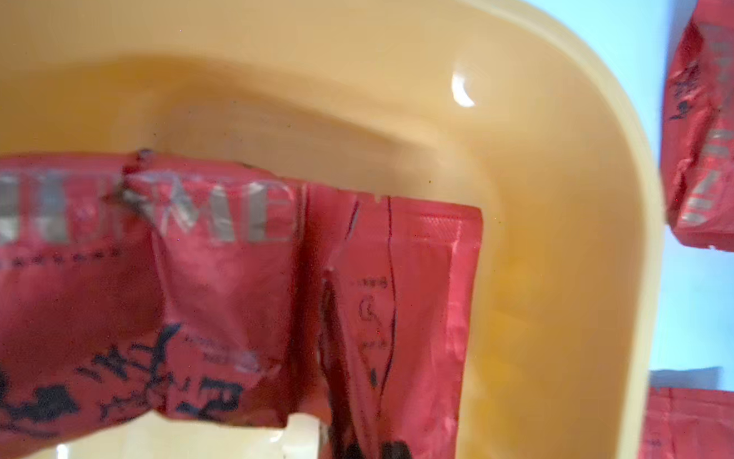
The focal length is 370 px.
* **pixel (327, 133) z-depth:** 14 cm
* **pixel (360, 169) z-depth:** 14 cm
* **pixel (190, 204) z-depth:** 8 cm
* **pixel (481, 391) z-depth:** 14 cm
